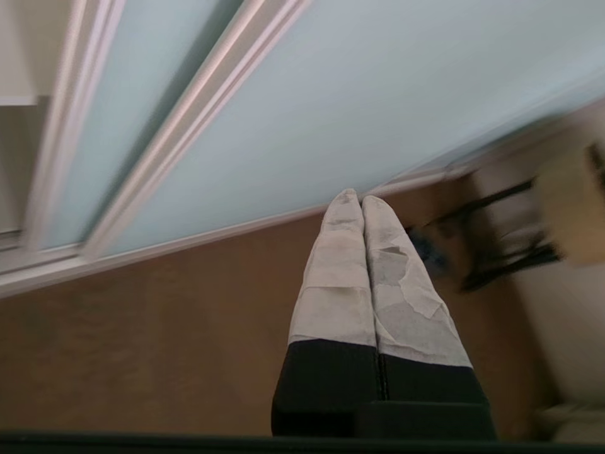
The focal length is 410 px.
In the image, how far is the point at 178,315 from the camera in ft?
3.337

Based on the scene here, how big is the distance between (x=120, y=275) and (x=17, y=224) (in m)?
0.234

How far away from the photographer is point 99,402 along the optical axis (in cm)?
86.4

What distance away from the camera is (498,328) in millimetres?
1758

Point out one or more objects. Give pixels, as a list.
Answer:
- sliding door [357,101]

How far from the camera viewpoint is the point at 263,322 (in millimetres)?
1162

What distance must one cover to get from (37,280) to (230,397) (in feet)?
1.707

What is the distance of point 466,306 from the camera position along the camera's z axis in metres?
1.673

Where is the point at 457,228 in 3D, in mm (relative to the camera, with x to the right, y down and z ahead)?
(695, 7, 1785)

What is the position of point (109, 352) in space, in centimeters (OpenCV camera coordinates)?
(-42.3, 27.6, 90.3)

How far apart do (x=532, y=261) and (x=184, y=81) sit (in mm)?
1517

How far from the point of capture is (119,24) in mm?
312

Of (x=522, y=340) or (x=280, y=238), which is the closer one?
(x=280, y=238)

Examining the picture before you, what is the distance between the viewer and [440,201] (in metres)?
1.775

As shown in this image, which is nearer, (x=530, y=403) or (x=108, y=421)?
(x=108, y=421)

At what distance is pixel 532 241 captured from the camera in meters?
1.708

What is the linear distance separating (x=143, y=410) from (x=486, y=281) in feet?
4.485

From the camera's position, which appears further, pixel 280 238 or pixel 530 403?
pixel 530 403
